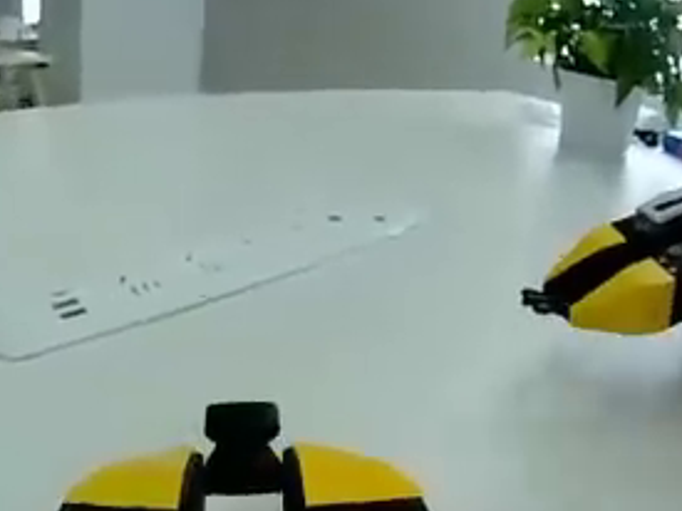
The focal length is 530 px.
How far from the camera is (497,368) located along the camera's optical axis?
0.236 meters

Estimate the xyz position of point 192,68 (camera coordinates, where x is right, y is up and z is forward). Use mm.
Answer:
(-737, 953, 2476)

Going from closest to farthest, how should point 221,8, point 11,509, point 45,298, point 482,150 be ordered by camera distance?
point 11,509
point 45,298
point 482,150
point 221,8

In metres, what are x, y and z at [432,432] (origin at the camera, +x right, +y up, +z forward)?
(0.037, -0.068, 0.194)

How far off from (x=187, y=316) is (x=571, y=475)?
7.28 inches

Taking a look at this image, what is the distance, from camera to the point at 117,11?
6.729 feet

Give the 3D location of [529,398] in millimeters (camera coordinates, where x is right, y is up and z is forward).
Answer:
(86, -63, 219)

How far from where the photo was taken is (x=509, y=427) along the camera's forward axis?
200 millimetres

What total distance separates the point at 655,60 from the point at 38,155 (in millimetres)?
866

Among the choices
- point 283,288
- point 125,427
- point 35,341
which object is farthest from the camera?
point 283,288

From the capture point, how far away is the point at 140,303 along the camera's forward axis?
0.245 metres

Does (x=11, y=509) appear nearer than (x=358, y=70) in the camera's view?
Yes

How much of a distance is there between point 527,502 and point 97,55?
241.2 cm

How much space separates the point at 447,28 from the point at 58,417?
261.2 centimetres

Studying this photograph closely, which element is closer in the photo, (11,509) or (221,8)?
(11,509)

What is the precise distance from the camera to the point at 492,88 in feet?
7.707

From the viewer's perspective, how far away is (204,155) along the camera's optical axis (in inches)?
19.34

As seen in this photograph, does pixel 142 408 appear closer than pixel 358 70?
Yes

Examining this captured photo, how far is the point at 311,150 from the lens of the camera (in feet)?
1.793

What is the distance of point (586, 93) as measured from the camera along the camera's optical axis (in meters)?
0.757

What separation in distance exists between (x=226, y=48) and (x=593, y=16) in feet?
10.432

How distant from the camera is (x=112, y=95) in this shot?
7.136 feet

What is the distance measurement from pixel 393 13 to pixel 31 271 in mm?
2697
